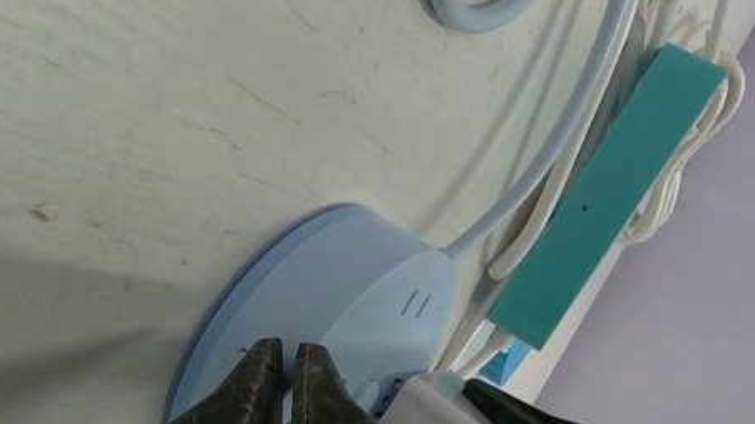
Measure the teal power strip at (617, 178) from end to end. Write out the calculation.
True size ≈ 15.4 cm
Endpoints: (516, 336), (696, 58)
Size in pixels = √((696 - 516)² + (336 - 58)²) = 331 px
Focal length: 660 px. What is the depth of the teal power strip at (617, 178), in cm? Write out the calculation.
Distance = focal length × true size / size in pixels = 660 × 15.4 / 331 = 30.7 cm
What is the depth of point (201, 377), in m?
0.164
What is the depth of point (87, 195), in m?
0.116
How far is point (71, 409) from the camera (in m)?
0.141
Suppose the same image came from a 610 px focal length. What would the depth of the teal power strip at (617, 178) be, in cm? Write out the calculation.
Distance = focal length × true size / size in pixels = 610 × 15.4 / 331 = 28.4 cm
